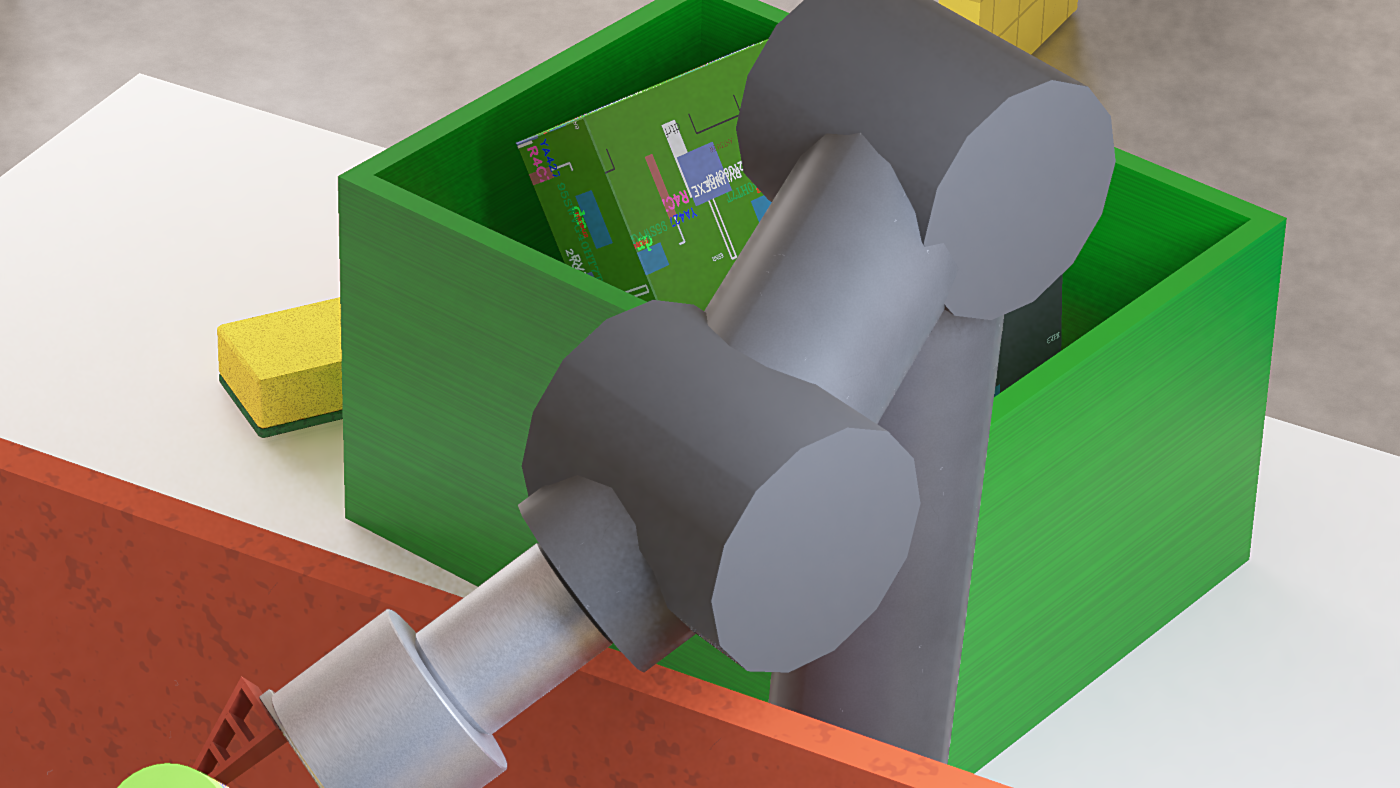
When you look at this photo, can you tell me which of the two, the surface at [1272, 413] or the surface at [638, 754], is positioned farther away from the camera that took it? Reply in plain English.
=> Depth comparison of the surface at [1272, 413] and the surface at [638, 754]: the farther is the surface at [1272, 413].
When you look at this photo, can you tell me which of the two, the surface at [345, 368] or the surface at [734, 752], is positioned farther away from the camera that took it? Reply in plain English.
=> Depth comparison of the surface at [345, 368] and the surface at [734, 752]: the farther is the surface at [345, 368].
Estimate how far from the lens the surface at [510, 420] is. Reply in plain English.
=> The z-distance from the camera to the surface at [510, 420] is 2.43 m.
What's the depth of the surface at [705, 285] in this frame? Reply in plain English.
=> The scene depth at the surface at [705, 285] is 2.46 m.
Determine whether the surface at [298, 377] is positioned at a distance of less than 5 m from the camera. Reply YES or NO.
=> YES
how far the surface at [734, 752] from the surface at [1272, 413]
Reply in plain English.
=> From the surface at [734, 752] to the surface at [1272, 413] it is 2.04 m.
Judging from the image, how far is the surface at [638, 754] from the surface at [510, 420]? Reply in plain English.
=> Taking depth into account, the surface at [638, 754] and the surface at [510, 420] are 0.52 m apart.
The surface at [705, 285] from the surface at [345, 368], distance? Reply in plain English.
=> The segment joining the surface at [705, 285] and the surface at [345, 368] has a length of 0.20 m.
